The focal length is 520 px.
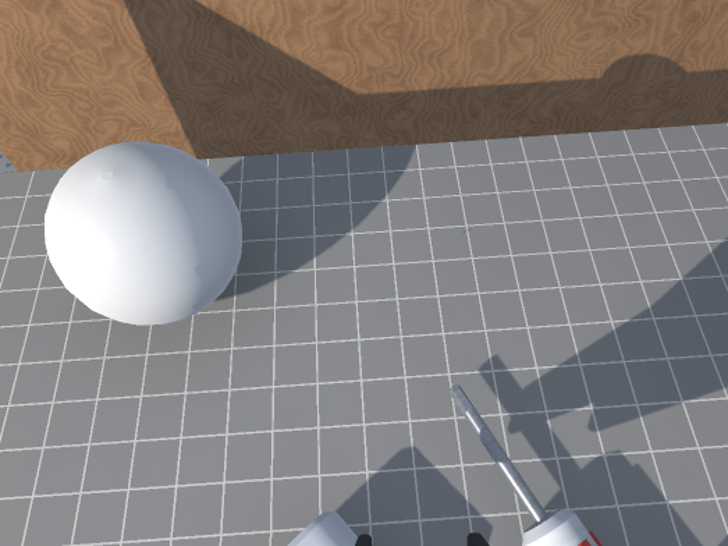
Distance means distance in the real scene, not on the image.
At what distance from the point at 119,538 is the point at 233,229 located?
0.115m

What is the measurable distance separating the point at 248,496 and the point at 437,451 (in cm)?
7.0

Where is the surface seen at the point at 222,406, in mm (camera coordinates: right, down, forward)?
(-55, 52, 199)

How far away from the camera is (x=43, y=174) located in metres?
0.260

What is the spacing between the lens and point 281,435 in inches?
7.60

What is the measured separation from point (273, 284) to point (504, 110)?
1.801 feet

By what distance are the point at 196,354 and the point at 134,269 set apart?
0.055 m

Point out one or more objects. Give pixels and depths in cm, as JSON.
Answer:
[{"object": "ball", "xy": [142, 233], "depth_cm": 16.6}]

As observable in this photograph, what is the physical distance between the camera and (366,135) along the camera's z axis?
70.4cm

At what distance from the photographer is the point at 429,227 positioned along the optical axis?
0.237 metres

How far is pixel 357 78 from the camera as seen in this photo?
62.3 cm

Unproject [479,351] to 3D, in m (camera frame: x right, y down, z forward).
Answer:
(0.046, 0.032, 0.207)

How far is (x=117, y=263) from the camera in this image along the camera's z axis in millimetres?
167

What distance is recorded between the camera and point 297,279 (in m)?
0.226

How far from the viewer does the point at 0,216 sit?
249mm
